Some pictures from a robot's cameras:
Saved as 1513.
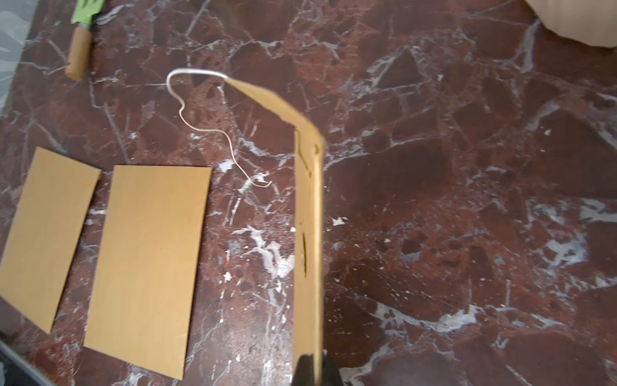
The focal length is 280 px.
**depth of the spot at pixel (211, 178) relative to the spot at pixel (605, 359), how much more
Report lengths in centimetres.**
15.7 cm more distance.

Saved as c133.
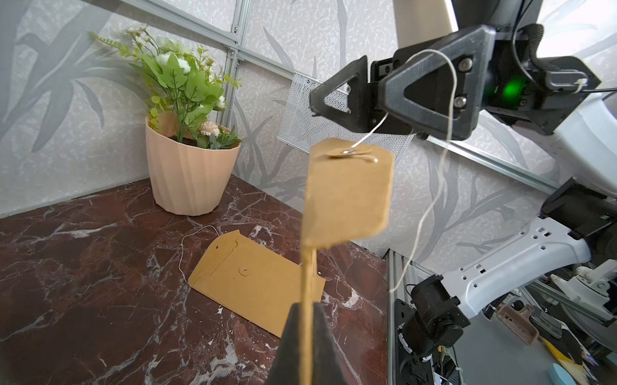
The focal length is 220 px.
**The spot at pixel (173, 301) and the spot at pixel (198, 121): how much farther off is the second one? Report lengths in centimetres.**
14.8 cm behind.

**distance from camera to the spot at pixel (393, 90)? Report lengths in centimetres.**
Close to 12.7 cm.

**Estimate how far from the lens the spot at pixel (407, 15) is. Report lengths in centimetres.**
The spot at pixel (407, 15) sits about 18.2 cm away.

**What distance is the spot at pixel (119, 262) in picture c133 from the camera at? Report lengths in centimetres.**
Close to 38.2 cm.

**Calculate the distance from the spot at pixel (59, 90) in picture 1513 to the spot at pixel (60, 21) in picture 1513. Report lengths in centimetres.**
13.8 cm

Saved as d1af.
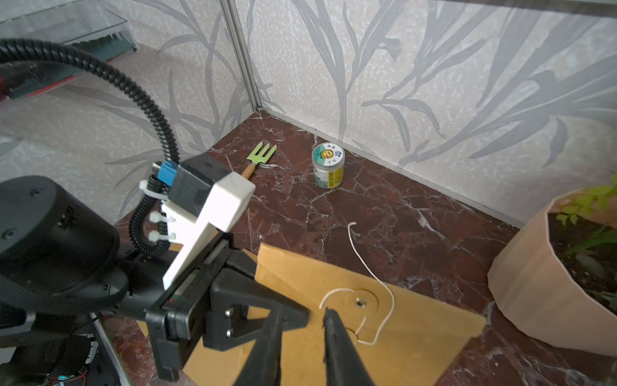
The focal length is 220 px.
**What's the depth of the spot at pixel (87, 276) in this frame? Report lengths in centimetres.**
That's 15.2 cm.

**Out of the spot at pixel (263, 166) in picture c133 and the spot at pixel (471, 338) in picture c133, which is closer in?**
Should be the spot at pixel (471, 338) in picture c133.

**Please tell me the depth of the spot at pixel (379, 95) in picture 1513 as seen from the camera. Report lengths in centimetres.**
30.1 cm.

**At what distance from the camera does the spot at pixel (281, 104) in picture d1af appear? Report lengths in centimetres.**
Its depth is about 81.0 cm.

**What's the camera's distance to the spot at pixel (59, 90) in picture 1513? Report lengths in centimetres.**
Estimated at 51.0 cm.

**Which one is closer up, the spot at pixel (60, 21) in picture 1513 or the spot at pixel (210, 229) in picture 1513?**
It looks like the spot at pixel (210, 229) in picture 1513 is nearer.

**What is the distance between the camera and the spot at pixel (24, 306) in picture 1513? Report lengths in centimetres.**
It's 44.0 cm away.

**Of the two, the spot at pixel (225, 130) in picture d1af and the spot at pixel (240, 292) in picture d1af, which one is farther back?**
Looks like the spot at pixel (225, 130) in picture d1af.

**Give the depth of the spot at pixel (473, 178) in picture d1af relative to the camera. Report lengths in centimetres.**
Its depth is about 52.4 cm.

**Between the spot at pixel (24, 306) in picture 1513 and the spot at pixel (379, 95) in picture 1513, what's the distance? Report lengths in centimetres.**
About 58.9 cm apart.

